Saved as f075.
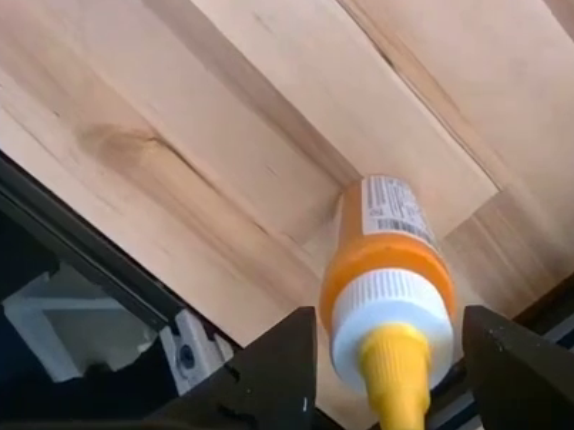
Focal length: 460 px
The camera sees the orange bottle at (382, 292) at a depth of 9.6 centimetres.
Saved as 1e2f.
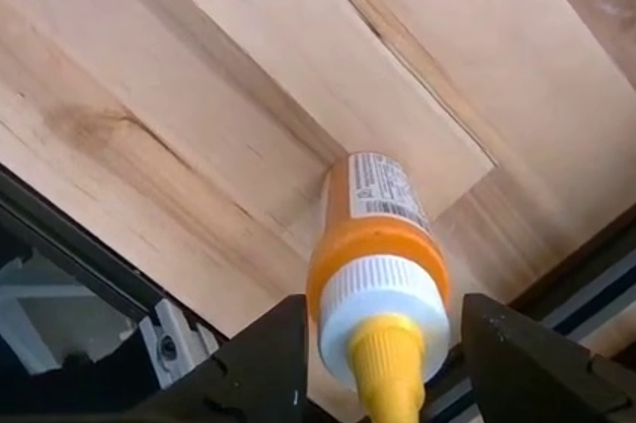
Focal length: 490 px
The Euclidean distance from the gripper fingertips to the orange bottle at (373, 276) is 1.8 centimetres.
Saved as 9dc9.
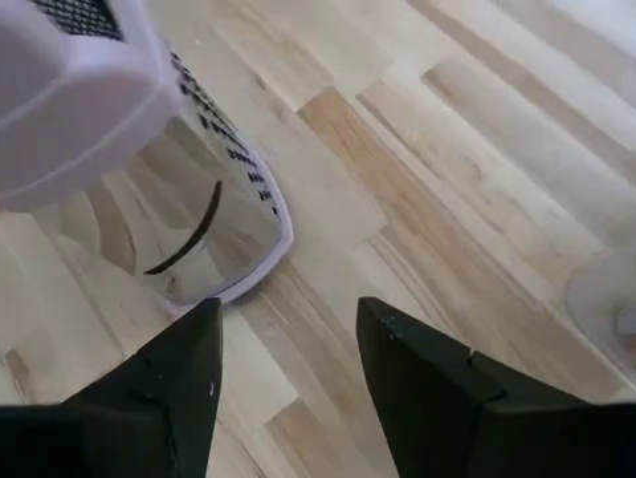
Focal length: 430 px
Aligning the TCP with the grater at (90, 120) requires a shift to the left.
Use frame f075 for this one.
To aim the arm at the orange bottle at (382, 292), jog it 0.5 centimetres left and 1.3 centimetres up.
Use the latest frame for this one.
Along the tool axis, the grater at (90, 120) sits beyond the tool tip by 4.2 centimetres.
